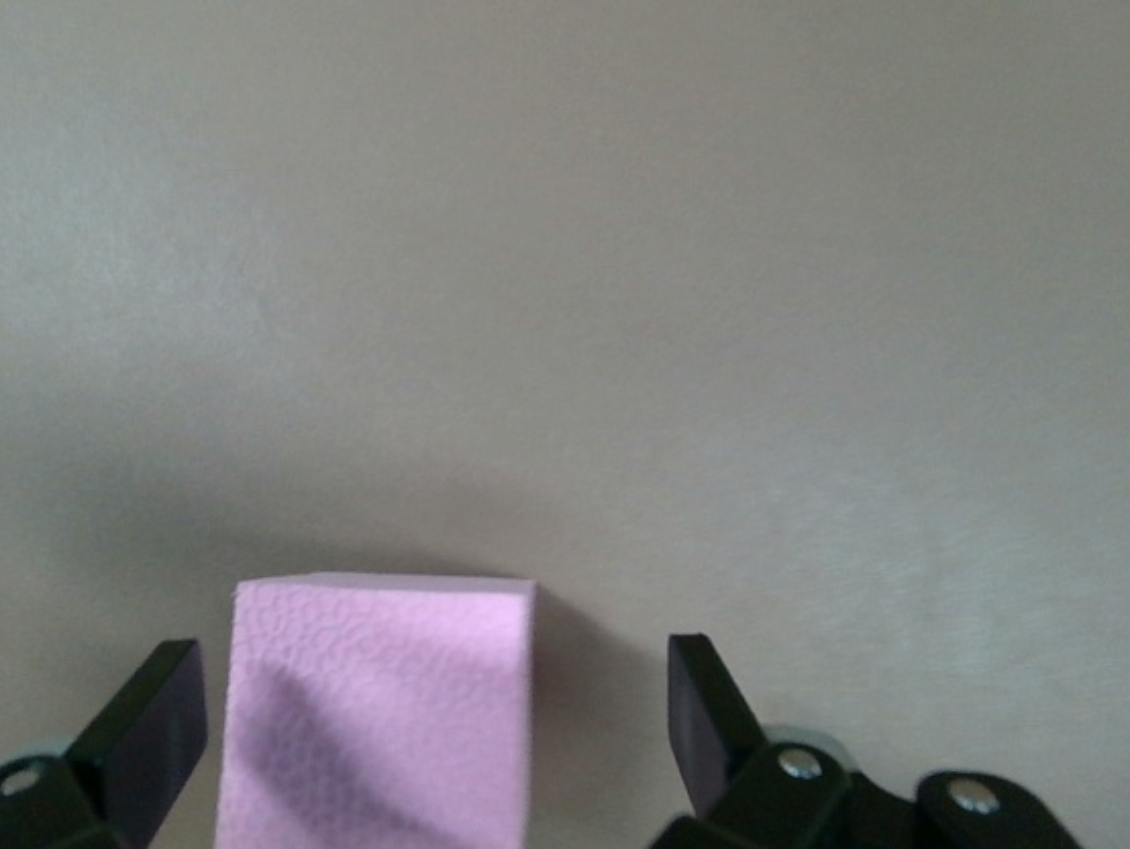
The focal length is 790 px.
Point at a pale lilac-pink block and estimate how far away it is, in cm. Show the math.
Position in the image: (378, 694)
Edge pixels: (228, 709), (530, 717)
Size in pixels = sqrt((530 - 228)^2 + (717 - 709)^2) = 302 px
Physical size: about 6.1 cm
Distance = focal length * physical size / size in pixels = 790 * 6.1 / 302 = 16.0 cm
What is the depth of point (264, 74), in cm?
25.5
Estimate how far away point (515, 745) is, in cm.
15.6
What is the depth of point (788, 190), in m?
0.230
